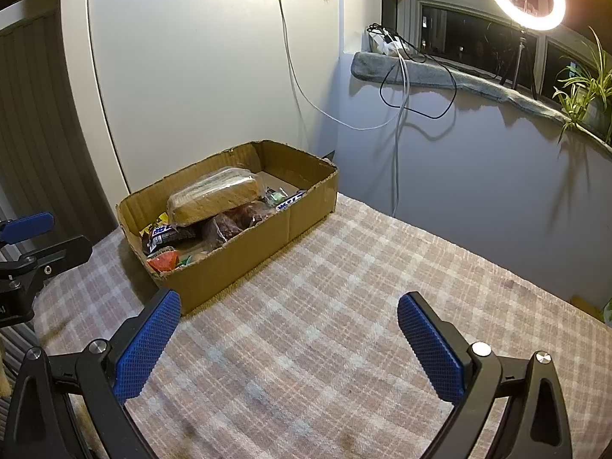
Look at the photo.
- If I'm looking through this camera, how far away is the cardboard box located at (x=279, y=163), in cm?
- about 42.6 cm
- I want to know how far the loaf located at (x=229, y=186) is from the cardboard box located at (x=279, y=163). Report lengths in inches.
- about 5.5 in
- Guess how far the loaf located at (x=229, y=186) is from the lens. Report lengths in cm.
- about 30.9 cm
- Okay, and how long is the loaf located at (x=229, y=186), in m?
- about 0.114 m
